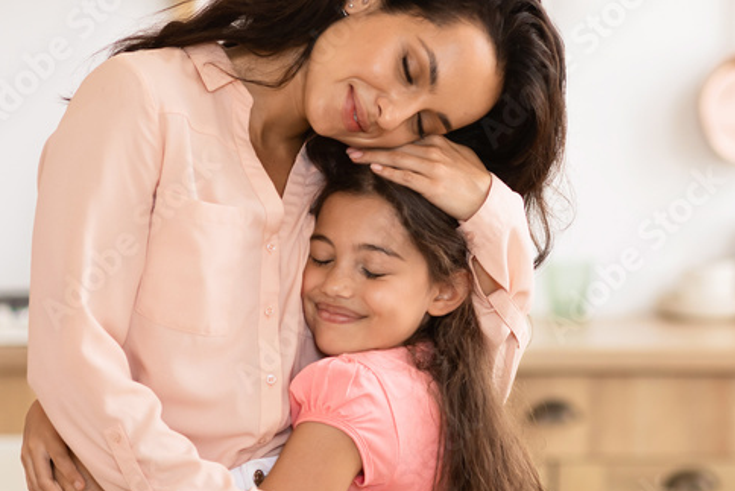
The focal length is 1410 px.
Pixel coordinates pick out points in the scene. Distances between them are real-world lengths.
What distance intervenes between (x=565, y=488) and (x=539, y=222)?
3.08 feet

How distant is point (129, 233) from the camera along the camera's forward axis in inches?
55.8

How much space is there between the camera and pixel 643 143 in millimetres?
3196

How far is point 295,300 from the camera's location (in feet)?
5.10

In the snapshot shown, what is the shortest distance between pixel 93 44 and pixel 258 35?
1.66m

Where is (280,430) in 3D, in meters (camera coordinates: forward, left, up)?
(1.55, 0.10, -0.20)

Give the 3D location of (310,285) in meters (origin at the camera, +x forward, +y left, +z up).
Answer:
(1.56, 0.06, -0.04)

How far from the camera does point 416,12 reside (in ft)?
4.79

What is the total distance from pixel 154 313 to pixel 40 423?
0.18m

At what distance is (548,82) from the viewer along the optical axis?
1.56 m

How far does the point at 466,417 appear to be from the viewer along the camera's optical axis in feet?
5.03

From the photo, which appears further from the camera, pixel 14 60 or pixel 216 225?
pixel 14 60

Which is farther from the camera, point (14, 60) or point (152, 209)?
point (14, 60)

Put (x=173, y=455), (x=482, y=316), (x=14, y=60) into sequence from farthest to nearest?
(x=14, y=60)
(x=482, y=316)
(x=173, y=455)

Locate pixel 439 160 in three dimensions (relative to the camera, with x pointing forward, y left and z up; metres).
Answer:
(1.53, -0.08, 0.09)

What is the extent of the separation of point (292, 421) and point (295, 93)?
0.36 metres

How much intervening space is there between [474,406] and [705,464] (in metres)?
1.20

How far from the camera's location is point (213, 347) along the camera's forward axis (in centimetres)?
146

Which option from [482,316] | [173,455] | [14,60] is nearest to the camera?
[173,455]

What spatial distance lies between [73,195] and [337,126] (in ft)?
0.89

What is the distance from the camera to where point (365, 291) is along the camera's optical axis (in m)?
1.54

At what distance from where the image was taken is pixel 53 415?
1408 millimetres

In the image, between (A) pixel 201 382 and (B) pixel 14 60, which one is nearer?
(A) pixel 201 382
